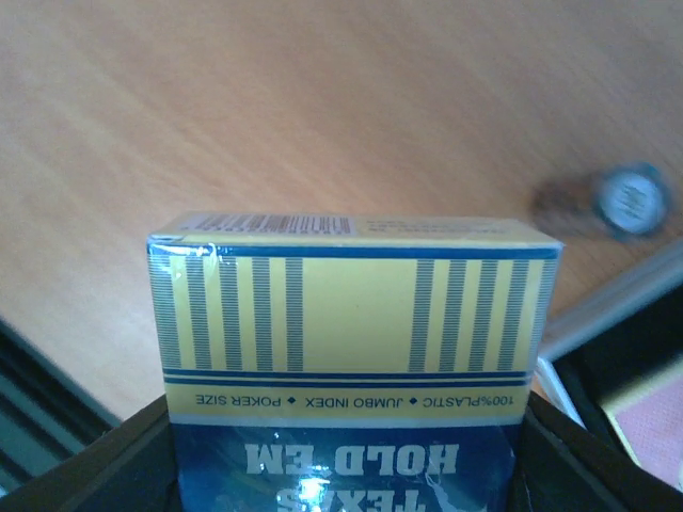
The point at (x=33, y=165) vs the blue-gold card deck located at (x=352, y=320): how much deeper into the scene is the first? Answer in millimeters. Leave out the unit.
182

Depth to the point at (x=207, y=33), please. Answer in millimeters. Leave out the unit.
248

the depth at the point at (x=662, y=223)? Answer in millimeters. Leave out the unit.
200

please estimate depth for the point at (x=334, y=196)
Answer in millimeters. Leave out the unit.
260

How far does the point at (x=629, y=65) lie from the point of view of this shot? Answer in millimeters. Leave out the unit.
259

